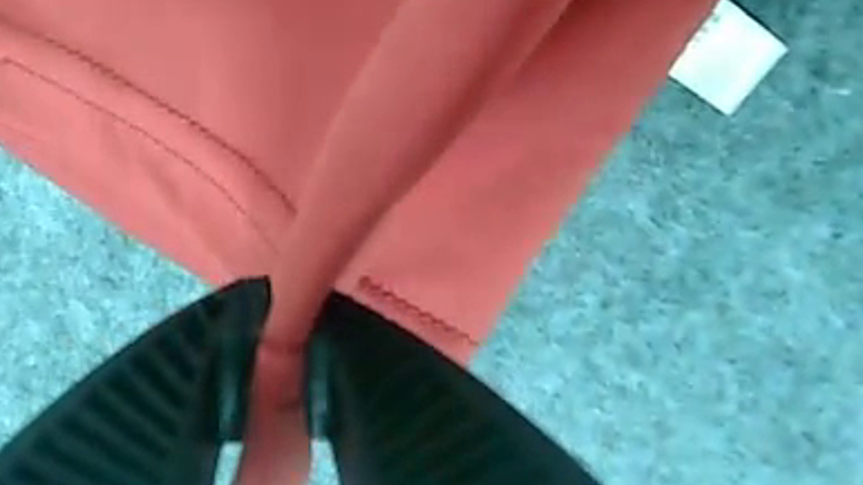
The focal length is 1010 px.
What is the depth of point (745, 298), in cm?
17.5
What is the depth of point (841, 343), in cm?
17.4
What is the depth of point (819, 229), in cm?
17.0
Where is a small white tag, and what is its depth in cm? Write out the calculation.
Location: (734, 52)
Opposite edges: (698, 96), (757, 20)
Apparent size = √((757 − 698)² + (96 − 20)²) = 96 px
Actual size ≈ 1.5 cm
Distance = focal length × actual size ÷ apparent size = 1010 × 1.5 ÷ 96 = 15.8 cm
